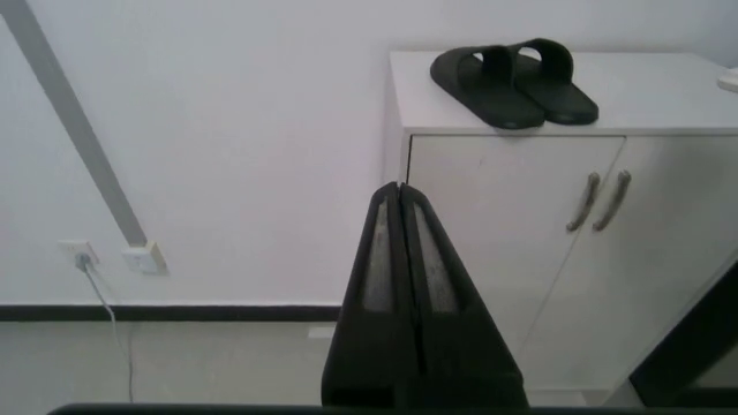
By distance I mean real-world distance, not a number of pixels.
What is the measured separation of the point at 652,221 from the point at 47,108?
33.46 inches

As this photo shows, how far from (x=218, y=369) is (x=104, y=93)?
599 millimetres

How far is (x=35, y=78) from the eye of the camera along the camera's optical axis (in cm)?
53.6

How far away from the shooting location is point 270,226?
728 mm

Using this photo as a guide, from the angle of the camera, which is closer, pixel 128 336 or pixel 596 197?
pixel 596 197

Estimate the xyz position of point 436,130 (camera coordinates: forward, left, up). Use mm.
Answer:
(339, -63, 73)

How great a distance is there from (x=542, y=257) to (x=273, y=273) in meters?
0.556

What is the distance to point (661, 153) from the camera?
14.63 inches

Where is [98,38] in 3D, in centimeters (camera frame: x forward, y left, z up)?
(50.9, 37.1, 23.9)

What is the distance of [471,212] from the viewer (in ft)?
1.331

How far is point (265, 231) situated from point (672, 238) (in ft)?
2.102

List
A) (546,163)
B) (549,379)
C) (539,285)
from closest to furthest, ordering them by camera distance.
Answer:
(546,163)
(539,285)
(549,379)

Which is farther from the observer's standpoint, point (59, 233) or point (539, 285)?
point (59, 233)

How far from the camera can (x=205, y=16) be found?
0.498 metres

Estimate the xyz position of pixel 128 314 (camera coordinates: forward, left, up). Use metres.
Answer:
(0.878, 0.567, -0.245)

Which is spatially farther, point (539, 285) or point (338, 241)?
point (338, 241)

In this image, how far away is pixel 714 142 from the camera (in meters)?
0.367

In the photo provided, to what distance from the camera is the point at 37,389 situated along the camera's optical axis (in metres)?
0.790

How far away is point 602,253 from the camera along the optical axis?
45.9 cm

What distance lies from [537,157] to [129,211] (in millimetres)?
694

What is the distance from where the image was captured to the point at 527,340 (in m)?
0.589

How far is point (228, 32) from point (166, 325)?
0.710m

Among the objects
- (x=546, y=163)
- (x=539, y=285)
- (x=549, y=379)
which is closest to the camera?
(x=546, y=163)
